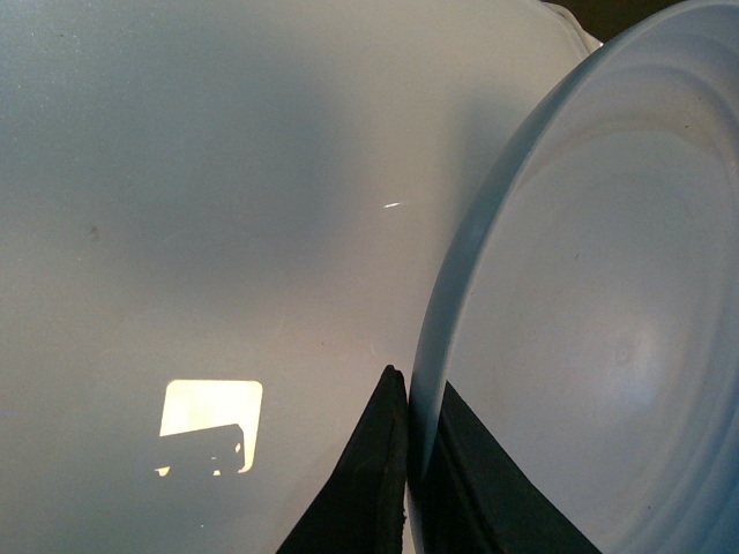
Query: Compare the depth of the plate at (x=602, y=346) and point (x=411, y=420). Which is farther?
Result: the plate at (x=602, y=346)
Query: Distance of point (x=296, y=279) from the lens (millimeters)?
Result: 371 mm
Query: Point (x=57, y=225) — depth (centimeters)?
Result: 28.3 cm
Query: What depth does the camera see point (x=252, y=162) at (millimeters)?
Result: 354 mm
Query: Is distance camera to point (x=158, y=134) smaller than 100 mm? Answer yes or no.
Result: no
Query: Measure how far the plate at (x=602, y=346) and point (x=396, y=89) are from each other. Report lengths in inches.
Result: 13.8 in
